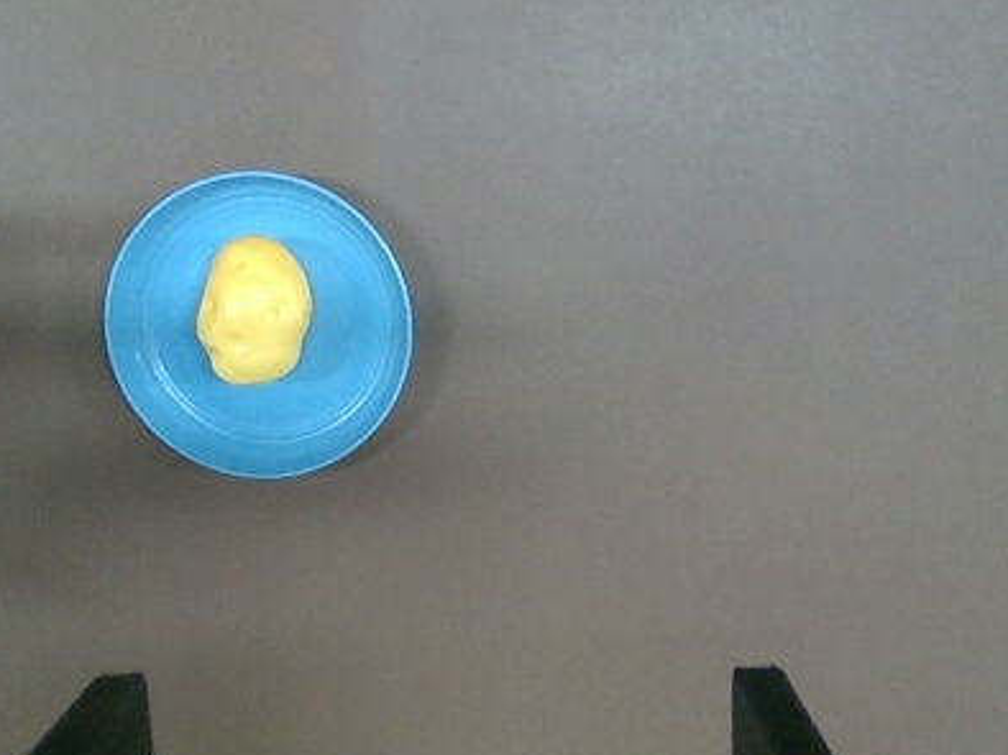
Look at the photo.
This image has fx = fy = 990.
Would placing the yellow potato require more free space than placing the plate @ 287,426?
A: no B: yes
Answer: A
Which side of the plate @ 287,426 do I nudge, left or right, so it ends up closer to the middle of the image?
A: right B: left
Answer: B
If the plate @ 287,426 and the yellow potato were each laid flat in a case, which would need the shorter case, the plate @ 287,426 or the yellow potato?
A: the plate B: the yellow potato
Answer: B
